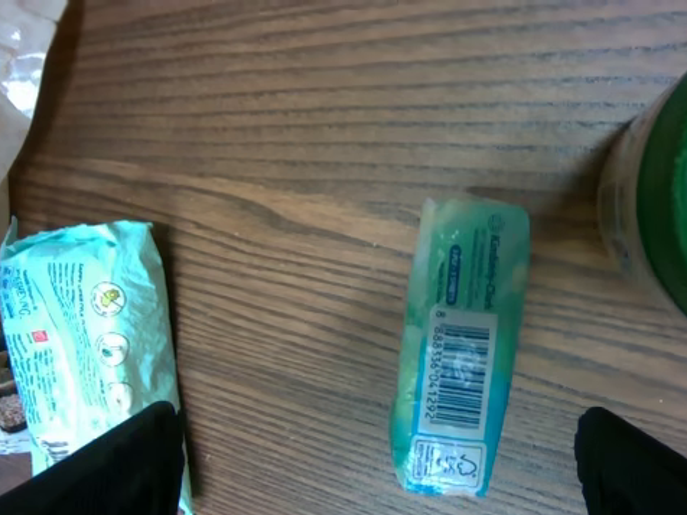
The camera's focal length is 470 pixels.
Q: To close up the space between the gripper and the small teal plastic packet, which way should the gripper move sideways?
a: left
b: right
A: b
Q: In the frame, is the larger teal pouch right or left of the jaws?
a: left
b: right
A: a
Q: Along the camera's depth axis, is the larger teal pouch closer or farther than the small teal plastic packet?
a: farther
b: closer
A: a
